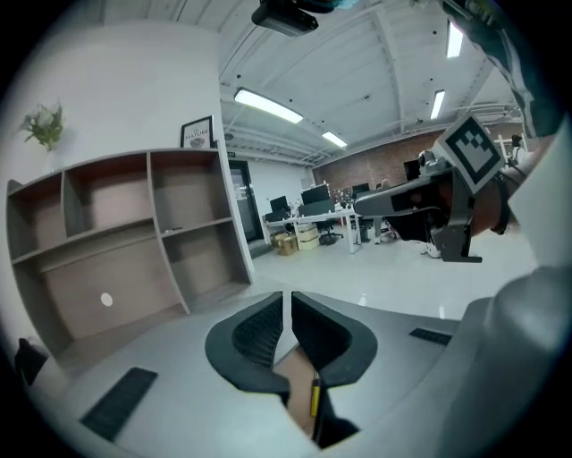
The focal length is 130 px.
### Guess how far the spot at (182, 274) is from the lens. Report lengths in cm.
44.4 centimeters

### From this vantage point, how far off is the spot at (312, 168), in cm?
570.0 centimeters

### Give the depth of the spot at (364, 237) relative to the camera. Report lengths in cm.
283.3 centimeters

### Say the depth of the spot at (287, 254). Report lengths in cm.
312.9 centimeters

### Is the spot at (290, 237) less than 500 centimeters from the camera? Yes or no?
Yes

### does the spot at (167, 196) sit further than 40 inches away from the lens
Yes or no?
No

